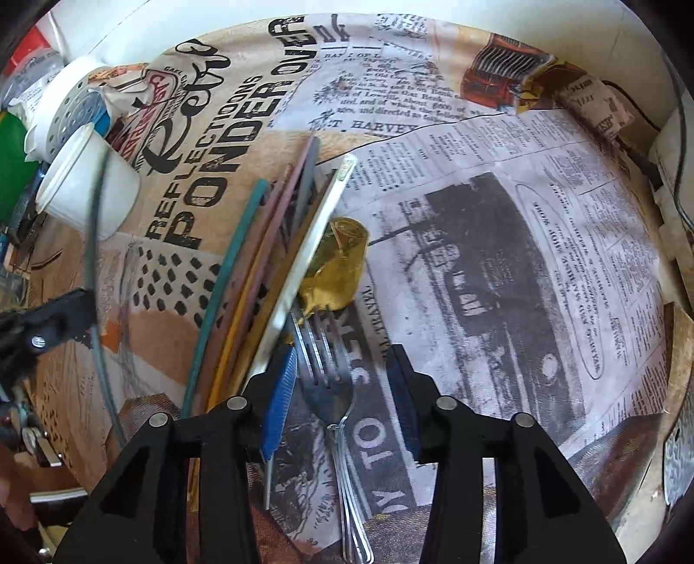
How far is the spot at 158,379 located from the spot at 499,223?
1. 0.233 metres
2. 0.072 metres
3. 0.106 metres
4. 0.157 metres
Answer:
1
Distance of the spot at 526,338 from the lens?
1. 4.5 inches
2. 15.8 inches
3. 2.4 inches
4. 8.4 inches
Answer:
1
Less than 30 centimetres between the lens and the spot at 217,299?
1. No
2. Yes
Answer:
2
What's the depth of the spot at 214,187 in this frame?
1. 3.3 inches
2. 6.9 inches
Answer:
2
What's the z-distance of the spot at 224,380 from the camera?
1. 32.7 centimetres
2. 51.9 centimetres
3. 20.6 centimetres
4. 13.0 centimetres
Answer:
4
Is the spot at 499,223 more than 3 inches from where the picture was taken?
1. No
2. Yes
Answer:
2
